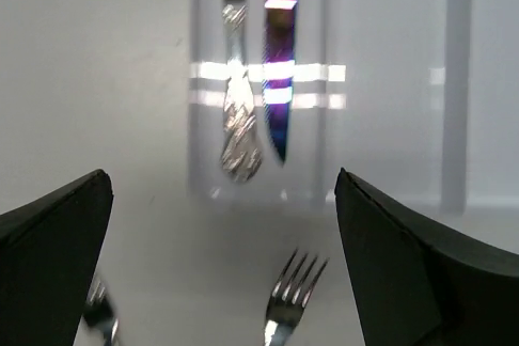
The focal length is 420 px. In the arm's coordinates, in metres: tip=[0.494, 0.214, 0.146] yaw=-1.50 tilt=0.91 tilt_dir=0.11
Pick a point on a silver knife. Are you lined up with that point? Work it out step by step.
Silver knife: at (241, 155)
Where the gripper would land, going straight down: (240, 166)
Gap right in the image ≈ 0.001 m
Gap up in the image ≈ 0.007 m
Image right, in the arm's axes = (cos(yaw), sin(yaw)) = (cos(-1.50), sin(-1.50)) = (0.071, -0.997)
Image up, in the arm's axes = (-sin(yaw), cos(yaw)) = (0.997, 0.071)
Move = gap right × image right + gap up × image up = 0.001 × (0.071, -0.997) + 0.007 × (0.997, 0.071) = (0.007, -0.001) m
Target = tip + move = (0.494, 0.214) + (0.007, -0.001) = (0.501, 0.213) m
Length of the move = √(0.007² + (-0.001)²) = 0.007 m
Lined up (within 0.02 m)? 0.007 < 0.02, so yes
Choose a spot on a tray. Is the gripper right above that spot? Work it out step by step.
Tray: at (440, 51)
Where the gripper would land, going straight down: (240, 166)
Gap right in the image ≈ 0.125 m
Gap up in the image ≈ 0.073 m
Image right, in the arm's axes = (cos(yaw), sin(yaw)) = (cos(-1.50), sin(-1.50)) = (0.071, -0.997)
Image up, in the arm's axes = (-sin(yaw), cos(yaw)) = (0.997, 0.071)
Move = gap right × image right + gap up × image up = 0.125 × (0.071, -0.997) + 0.073 × (0.997, 0.071) = (0.082, -0.119) m
Target = tip + move = (0.494, 0.214) + (0.082, -0.119) = (0.576, 0.095) m
Length of the move = √(0.082² + (-0.119)²) = 0.145 m
Lined up (within 0.02 m)? 0.145 ≥ 0.02, so no
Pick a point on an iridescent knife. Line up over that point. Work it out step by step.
Iridescent knife: at (281, 0)
Where the gripper would land, going straight down: (240, 166)
Gap right in the image ≈ 0.026 m
Gap up in the image ≈ 0.105 m
Image right, in the arm's axes = (cos(yaw), sin(yaw)) = (cos(-1.50), sin(-1.50)) = (0.071, -0.997)
Image up, in the arm's axes = (-sin(yaw), cos(yaw)) = (0.997, 0.071)
Move = gap right × image right + gap up × image up = 0.026 × (0.071, -0.997) + 0.105 × (0.997, 0.071) = (0.107, -0.018) m
Target = tip + move = (0.494, 0.214) + (0.107, -0.018) = (0.601, 0.196) m
Length of the move = √(0.107² + (-0.018)²) = 0.109 m
Lined up already (within 0.02 m)? 0.109 ≥ 0.02, so no
